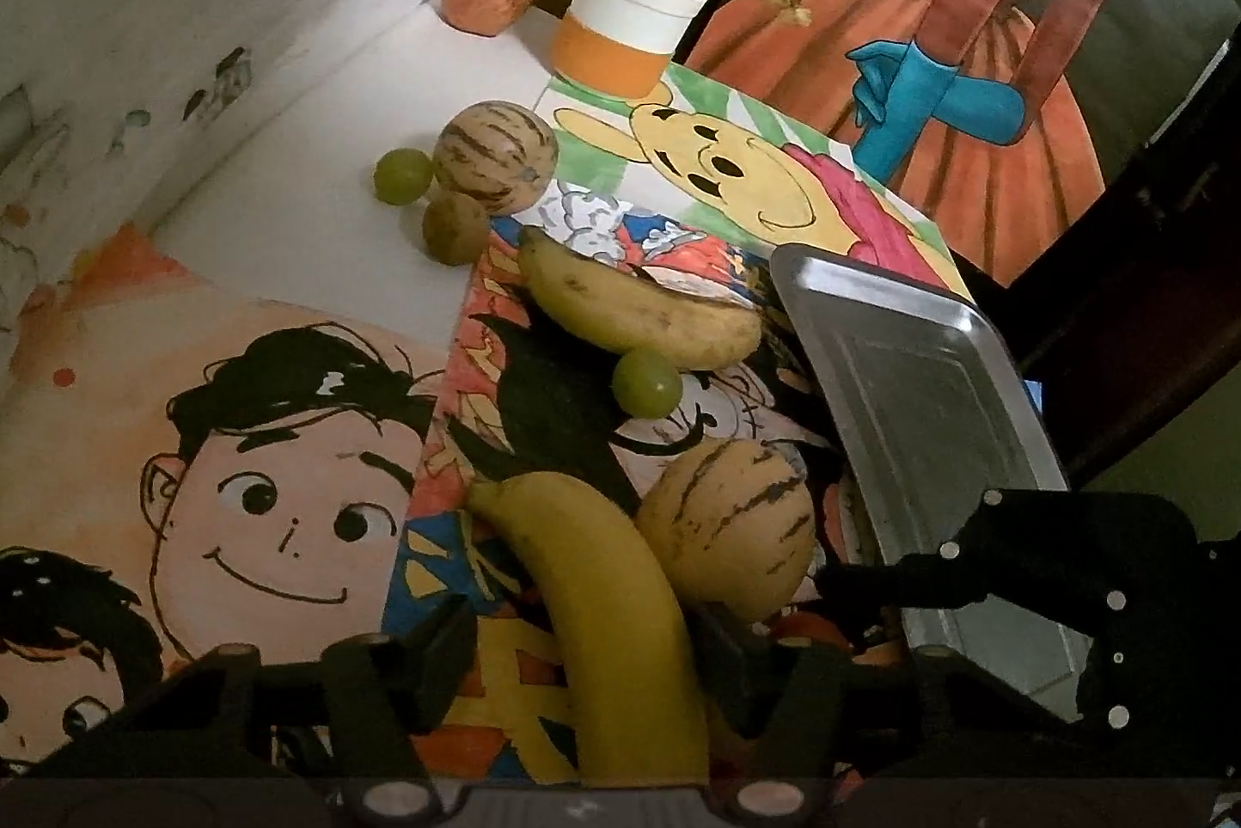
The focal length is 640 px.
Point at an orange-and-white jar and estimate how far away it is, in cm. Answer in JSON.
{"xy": [630, 19], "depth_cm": 32.3}
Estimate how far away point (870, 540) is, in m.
0.242
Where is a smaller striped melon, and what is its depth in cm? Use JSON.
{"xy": [497, 156], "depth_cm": 22.7}
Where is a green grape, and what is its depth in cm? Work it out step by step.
Location: (647, 384)
Opposite edges: (611, 385), (682, 385)
Size in the image = 682 − 611 = 71 px
True size ≈ 2.6 cm
Depth = focal length × true size / size in the image = 640 × 2.6 / 71 = 23.4 cm
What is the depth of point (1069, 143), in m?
0.567
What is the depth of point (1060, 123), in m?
0.550
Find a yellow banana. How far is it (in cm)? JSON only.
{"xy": [613, 621], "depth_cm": 14.5}
